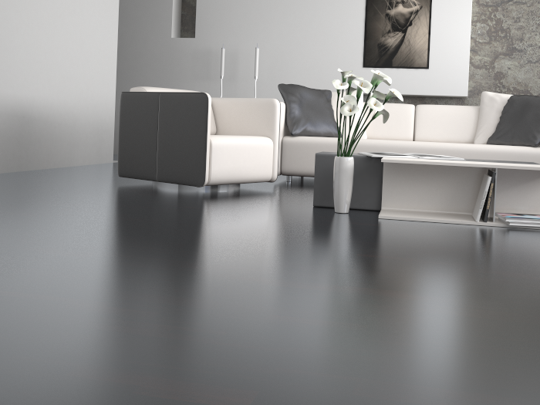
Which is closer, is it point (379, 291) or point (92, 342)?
point (92, 342)

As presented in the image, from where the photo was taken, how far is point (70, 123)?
6.23m

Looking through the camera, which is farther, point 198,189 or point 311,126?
point 311,126

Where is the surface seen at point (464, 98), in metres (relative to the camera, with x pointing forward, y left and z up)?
(7.75, -2.26, 1.20)

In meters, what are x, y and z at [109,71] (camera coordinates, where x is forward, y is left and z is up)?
(6.85, 1.63, 1.33)

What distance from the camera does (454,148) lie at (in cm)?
524

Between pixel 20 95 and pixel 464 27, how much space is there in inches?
186

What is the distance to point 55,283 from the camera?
77.3 inches

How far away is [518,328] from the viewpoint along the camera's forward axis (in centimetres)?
170

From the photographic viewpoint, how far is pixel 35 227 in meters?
2.90

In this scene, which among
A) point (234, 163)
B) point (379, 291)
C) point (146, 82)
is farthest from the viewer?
point (146, 82)

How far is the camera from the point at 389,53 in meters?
7.63

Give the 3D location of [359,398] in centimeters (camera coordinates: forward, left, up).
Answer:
(124, -16, -34)

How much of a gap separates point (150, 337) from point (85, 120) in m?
5.28

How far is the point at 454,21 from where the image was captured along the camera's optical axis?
7412 millimetres

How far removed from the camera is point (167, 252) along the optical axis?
8.11 ft

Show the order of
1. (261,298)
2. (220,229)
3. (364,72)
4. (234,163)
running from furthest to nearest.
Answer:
1. (364,72)
2. (234,163)
3. (220,229)
4. (261,298)

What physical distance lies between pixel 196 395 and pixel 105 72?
597cm

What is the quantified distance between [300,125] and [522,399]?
441 centimetres

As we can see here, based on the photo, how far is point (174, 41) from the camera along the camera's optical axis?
827 cm

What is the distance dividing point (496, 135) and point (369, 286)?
3.83 metres

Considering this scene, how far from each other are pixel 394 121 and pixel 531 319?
426cm

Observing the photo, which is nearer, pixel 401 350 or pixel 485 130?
pixel 401 350
